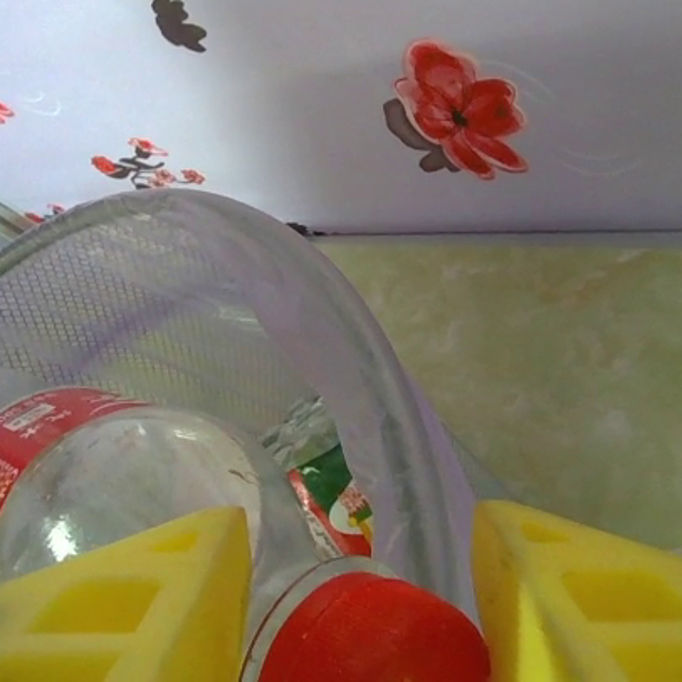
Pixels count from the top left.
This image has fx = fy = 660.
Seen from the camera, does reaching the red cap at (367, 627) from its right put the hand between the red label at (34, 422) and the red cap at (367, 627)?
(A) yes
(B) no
B
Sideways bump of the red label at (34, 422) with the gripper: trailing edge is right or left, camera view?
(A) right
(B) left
A
